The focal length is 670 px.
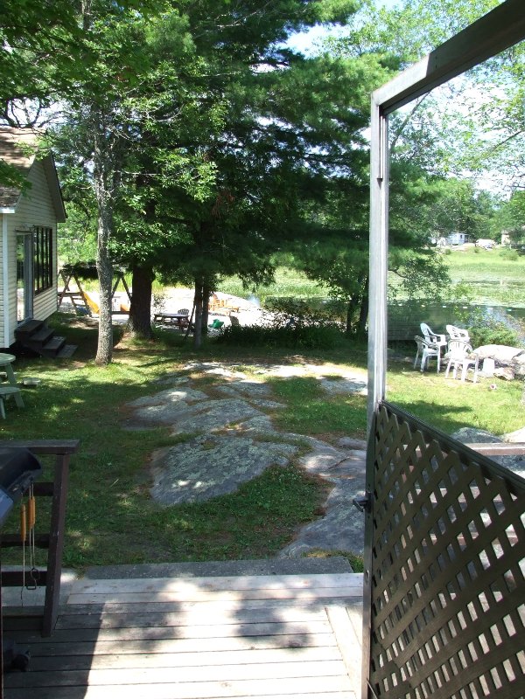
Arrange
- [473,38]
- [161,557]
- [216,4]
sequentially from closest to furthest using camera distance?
[473,38] < [161,557] < [216,4]

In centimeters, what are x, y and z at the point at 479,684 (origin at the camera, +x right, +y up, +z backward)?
(51, -79, -158)

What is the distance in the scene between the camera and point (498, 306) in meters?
1.80

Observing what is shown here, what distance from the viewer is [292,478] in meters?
6.56

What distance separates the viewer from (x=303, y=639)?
2.96 m

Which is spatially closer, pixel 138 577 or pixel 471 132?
pixel 471 132

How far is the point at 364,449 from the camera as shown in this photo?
7949mm

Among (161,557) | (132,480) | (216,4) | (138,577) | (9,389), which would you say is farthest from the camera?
(216,4)

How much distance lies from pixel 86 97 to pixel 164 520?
297 inches

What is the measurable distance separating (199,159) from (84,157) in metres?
2.64

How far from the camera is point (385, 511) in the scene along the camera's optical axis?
93.3 inches

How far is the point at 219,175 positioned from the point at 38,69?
7498 mm

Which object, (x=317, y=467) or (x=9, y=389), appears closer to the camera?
(x=317, y=467)

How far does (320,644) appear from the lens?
9.65 ft

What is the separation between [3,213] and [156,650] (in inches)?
439

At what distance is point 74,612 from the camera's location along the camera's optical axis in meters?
3.18

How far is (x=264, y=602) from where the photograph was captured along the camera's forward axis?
3293 millimetres

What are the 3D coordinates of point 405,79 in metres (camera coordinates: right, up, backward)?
(0.47, 0.89, -2.20)

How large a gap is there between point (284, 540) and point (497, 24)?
169 inches

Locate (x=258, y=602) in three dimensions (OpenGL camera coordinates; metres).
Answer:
(-0.02, -1.25, -3.29)

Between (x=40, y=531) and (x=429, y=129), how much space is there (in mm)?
4545

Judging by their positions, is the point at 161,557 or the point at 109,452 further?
the point at 109,452

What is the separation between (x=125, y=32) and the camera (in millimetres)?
10281
